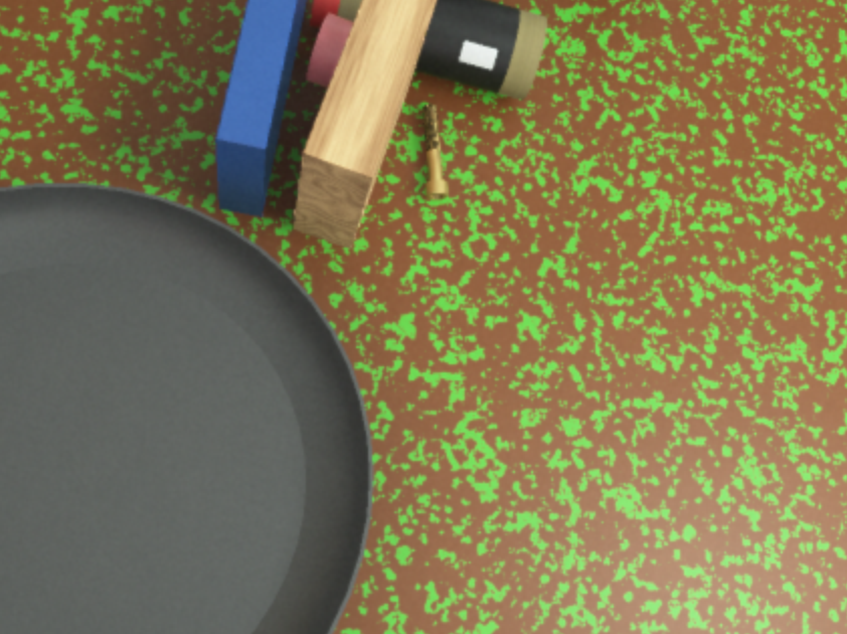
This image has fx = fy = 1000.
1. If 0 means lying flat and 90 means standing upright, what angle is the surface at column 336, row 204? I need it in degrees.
90 deg
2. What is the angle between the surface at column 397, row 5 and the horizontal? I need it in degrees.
0 deg
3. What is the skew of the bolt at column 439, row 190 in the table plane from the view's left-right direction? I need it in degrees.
85 deg
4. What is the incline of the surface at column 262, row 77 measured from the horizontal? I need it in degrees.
0 deg
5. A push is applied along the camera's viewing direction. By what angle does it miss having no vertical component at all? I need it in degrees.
71 deg
